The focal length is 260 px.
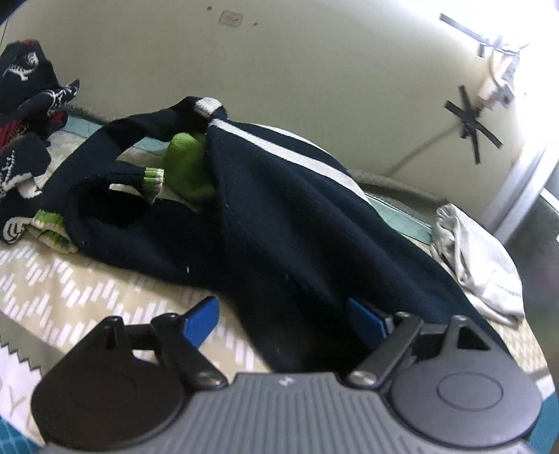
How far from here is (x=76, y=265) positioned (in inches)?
5.36

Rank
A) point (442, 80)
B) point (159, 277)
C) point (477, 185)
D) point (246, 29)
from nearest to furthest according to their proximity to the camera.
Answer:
1. point (159, 277)
2. point (246, 29)
3. point (442, 80)
4. point (477, 185)

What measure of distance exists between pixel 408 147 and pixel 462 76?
0.694 feet

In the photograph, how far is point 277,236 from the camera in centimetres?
14.1

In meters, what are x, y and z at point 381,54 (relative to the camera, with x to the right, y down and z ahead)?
(0.167, -0.321, 0.346)

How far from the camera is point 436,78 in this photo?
0.374 metres

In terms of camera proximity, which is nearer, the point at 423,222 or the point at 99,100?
the point at 99,100

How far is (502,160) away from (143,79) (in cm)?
84.8

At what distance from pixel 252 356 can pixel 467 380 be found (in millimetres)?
120

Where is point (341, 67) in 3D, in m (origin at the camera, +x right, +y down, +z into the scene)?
(0.094, -0.287, 0.360)

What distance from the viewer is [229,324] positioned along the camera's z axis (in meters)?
0.154

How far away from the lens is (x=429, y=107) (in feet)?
1.358

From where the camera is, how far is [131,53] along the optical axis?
0.296 meters

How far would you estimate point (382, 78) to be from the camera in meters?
0.375

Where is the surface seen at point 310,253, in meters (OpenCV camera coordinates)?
(0.014, 0.006, 0.142)

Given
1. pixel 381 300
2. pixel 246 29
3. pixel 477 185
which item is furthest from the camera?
pixel 477 185

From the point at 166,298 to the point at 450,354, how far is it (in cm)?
15.3

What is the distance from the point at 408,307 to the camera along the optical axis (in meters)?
0.125

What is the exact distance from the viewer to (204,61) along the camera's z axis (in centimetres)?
32.9

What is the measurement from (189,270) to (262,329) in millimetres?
58

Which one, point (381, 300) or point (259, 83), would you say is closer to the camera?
point (381, 300)

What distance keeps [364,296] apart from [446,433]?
0.099 meters

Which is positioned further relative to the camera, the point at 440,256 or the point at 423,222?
the point at 423,222
